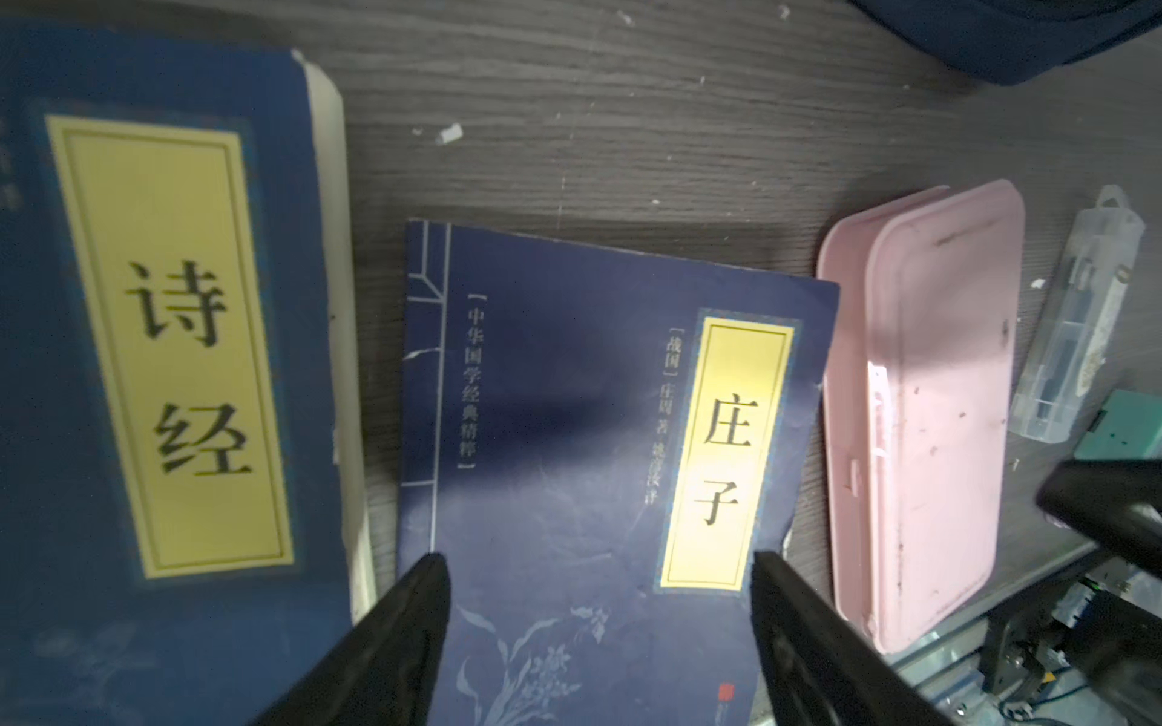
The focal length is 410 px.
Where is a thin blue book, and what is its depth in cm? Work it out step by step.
Location: (567, 441)
Edges: (402, 469), (790, 525)
Apparent size = sqrt((790 - 402)**2 + (525 - 469)**2) = 392 px
True size ~ 13.2 cm
Distance = focal length * true size / apparent size = 410 * 13.2 / 392 = 13.8 cm
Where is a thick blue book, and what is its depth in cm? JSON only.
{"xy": [158, 346], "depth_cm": 8.4}
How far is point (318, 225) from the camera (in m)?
0.088
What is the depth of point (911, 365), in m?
0.156
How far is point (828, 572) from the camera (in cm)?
21.1
